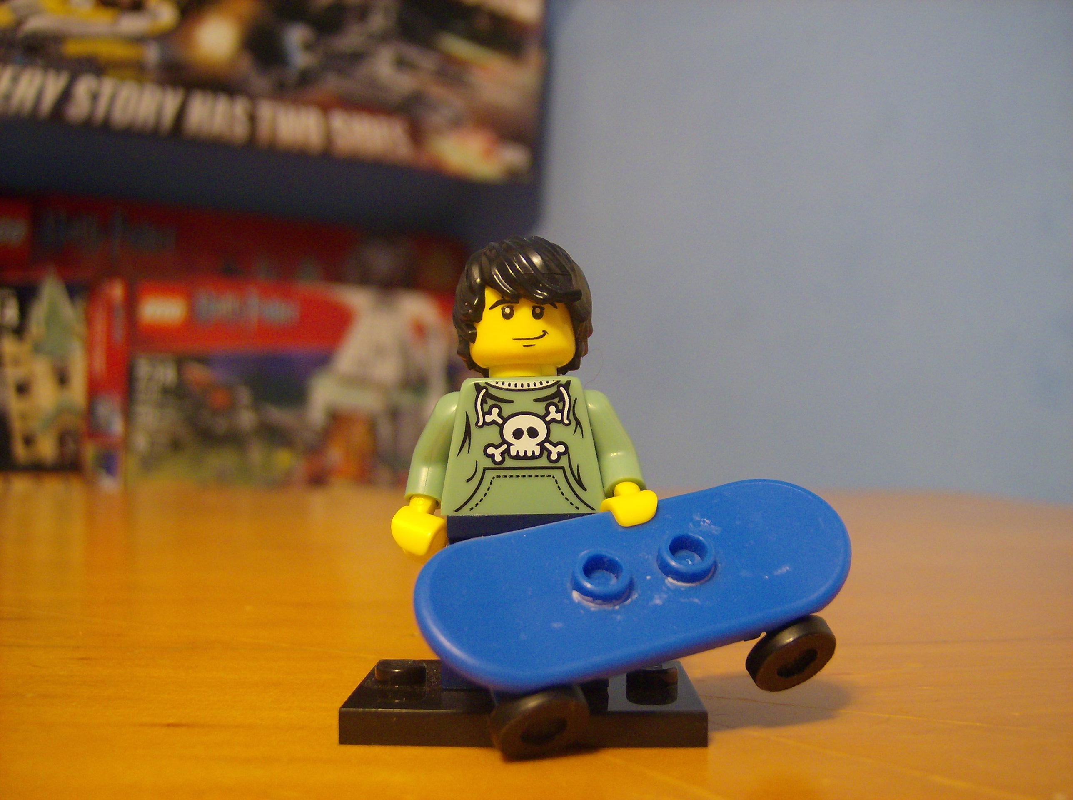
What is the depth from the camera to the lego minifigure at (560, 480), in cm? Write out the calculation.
Edges: (534, 237), (534, 759)
Real size parallel to the image plane ≈ 5.0 cm
Apparent size = 759 − 237 = 522 px
Focal length ≈ 1110 px
Depth = focal length × real size ÷ apparent size = 1110 × 5.0 ÷ 522 = 10.6 cm
